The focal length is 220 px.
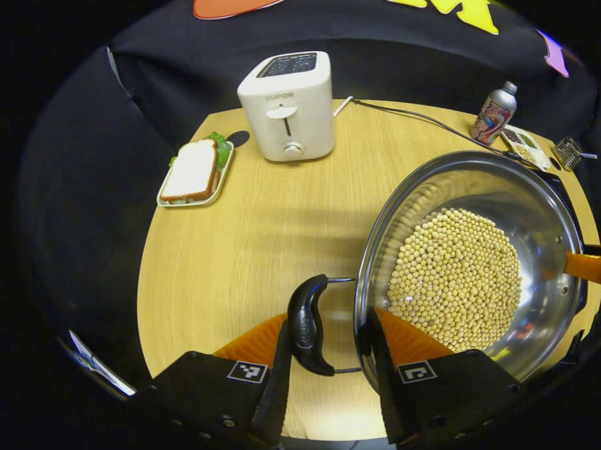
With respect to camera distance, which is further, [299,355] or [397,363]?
[299,355]

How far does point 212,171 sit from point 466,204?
1.035 feet

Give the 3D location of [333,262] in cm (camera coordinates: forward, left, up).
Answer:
(22.3, -3.5, -4.5)

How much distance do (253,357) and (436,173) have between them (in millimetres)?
187

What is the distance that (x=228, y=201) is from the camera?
0.922 feet

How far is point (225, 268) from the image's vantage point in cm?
24.0

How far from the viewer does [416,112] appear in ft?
1.038

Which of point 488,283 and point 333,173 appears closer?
point 488,283

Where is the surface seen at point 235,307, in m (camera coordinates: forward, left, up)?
(0.217, 0.076, -0.104)

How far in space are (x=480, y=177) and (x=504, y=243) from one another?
0.097 m

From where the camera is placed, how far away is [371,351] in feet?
0.341

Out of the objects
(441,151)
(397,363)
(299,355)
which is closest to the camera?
(397,363)

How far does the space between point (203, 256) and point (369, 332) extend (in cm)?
21.9

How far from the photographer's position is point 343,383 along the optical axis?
0.531 ft

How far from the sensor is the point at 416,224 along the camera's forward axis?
0.594 feet

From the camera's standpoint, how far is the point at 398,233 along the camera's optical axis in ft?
0.557

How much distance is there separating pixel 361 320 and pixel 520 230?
223 mm

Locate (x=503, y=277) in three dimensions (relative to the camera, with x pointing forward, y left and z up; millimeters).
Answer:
(140, -208, -65)

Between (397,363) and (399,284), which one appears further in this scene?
(399,284)

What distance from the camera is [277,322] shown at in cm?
12.8

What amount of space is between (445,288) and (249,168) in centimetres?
30.4

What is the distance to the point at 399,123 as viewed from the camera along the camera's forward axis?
30.4 cm

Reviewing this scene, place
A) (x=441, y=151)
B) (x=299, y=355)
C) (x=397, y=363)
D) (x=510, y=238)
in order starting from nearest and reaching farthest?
(x=397, y=363) < (x=299, y=355) < (x=510, y=238) < (x=441, y=151)
